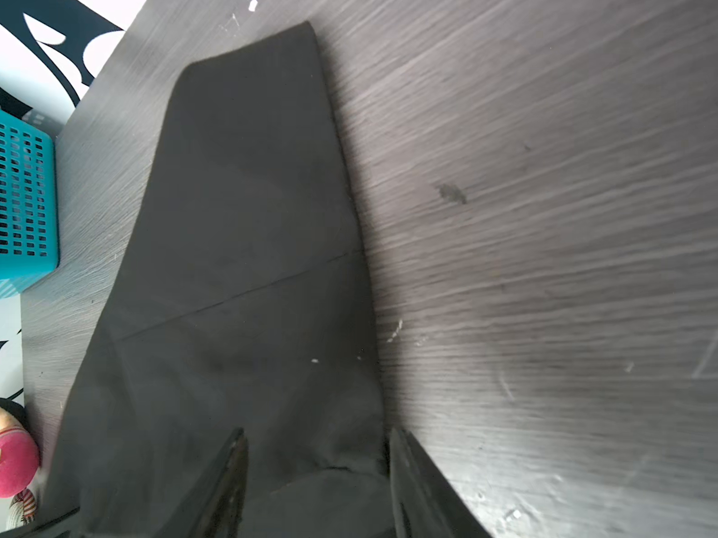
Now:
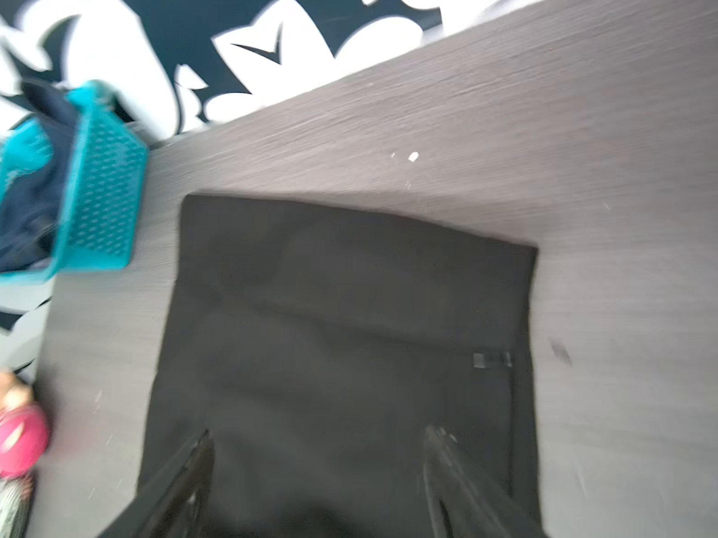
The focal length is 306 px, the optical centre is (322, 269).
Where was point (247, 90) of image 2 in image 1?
[115, 26]
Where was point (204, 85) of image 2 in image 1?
[62, 37]
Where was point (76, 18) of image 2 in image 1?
out of view
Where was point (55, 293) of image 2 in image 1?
[22, 314]
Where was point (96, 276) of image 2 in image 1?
[42, 285]
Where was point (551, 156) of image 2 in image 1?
out of view
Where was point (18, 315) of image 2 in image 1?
[0, 342]
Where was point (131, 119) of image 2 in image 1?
[28, 107]
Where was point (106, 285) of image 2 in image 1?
[49, 292]
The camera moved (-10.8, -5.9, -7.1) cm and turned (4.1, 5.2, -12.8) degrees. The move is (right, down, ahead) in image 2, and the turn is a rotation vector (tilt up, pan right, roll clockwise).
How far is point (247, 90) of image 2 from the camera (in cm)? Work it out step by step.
Match in image 1: (115, 26)
Lens distortion: small, but non-square pixels can throw off triangulation
Estimated depth ~ 42.1 cm
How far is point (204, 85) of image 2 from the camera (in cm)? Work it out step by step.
Match in image 1: (62, 37)
Lens distortion: small, but non-square pixels can throw off triangulation
Estimated depth ~ 42.1 cm
